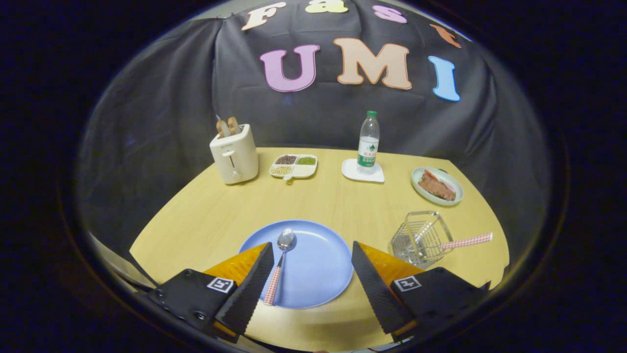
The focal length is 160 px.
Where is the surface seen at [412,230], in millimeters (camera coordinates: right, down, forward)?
(195, 112, 272)

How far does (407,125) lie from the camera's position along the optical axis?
625 mm

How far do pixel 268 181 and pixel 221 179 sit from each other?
19.2cm

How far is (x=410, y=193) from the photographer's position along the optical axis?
1.394 ft

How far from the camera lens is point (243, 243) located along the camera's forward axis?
0.26m

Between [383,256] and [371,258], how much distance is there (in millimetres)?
11

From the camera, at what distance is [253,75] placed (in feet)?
1.82

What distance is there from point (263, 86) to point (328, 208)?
2.258ft

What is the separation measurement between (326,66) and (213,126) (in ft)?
2.26

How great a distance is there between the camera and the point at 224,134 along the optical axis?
448 millimetres

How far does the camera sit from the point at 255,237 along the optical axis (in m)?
0.28

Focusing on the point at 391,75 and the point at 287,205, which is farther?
the point at 391,75

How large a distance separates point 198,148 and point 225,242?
2.320 ft

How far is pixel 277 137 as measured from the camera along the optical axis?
2.561 feet

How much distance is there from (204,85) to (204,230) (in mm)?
835

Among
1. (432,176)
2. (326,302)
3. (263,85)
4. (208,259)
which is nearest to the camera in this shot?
(326,302)

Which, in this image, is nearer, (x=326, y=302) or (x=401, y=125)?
(x=326, y=302)

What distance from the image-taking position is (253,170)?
49.5 cm

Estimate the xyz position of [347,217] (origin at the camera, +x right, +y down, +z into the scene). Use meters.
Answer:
(0.070, 0.094, 0.362)

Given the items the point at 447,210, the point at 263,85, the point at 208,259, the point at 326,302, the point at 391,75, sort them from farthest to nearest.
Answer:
the point at 263,85, the point at 391,75, the point at 447,210, the point at 208,259, the point at 326,302

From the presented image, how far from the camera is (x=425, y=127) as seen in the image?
60.2cm

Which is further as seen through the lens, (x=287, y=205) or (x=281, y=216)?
(x=287, y=205)

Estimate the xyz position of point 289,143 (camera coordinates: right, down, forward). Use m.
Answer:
(-0.141, -0.230, 0.800)
